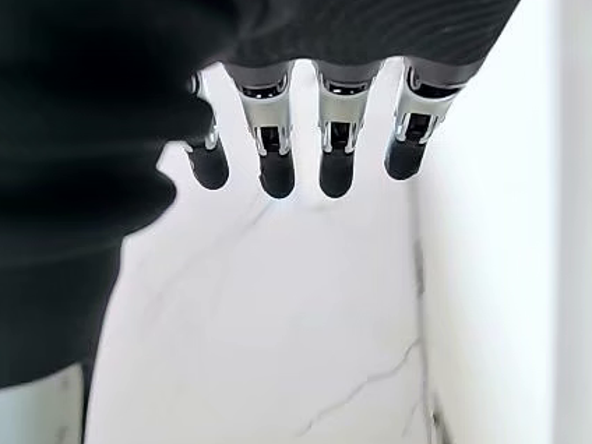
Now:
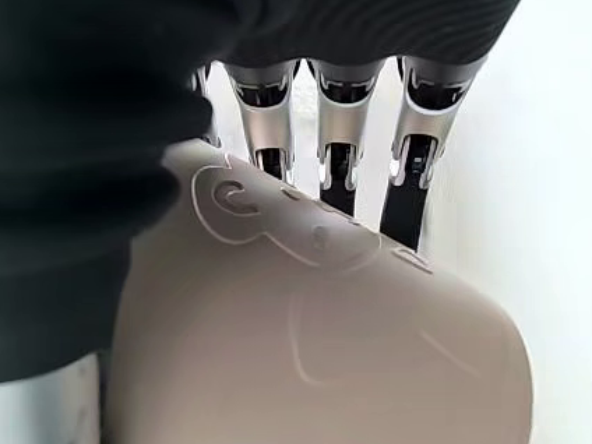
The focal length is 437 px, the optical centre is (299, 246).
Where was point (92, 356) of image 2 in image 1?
on the gripper
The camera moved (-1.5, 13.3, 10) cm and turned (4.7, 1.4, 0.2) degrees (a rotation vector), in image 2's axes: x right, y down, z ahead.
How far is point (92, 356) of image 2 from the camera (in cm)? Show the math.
Match in image 1: it moves with the camera, so can't triangulate
Depth: about 7.2 cm
